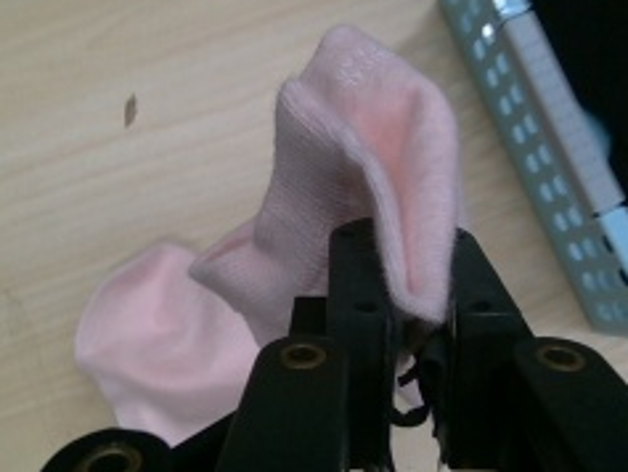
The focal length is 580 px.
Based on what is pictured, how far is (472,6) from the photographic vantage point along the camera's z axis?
25.3 centimetres

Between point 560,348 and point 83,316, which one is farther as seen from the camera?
point 83,316

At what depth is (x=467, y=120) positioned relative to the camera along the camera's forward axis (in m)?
0.289

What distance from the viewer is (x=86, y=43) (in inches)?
11.48

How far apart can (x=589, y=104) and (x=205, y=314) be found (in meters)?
0.215

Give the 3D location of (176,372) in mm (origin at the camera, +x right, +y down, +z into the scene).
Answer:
(-64, 63, 270)

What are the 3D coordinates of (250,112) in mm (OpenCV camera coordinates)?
(-31, -61, 288)

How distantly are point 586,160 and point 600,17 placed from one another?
0.422ft

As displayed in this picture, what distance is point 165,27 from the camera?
0.293m

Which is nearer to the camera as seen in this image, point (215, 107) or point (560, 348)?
point (560, 348)

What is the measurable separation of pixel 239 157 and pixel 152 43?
7.4cm

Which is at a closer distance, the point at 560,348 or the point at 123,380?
the point at 560,348

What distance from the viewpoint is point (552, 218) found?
26.6 cm

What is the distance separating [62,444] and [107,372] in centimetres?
3.7

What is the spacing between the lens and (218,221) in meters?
0.280

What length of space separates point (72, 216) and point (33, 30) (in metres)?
0.097

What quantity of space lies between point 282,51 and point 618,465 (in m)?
0.270

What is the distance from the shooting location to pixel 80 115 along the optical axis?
286 millimetres

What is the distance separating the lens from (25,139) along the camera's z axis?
0.284m

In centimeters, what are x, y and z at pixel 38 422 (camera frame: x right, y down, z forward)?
(-12.5, 8.5, 26.6)

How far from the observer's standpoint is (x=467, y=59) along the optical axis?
285mm
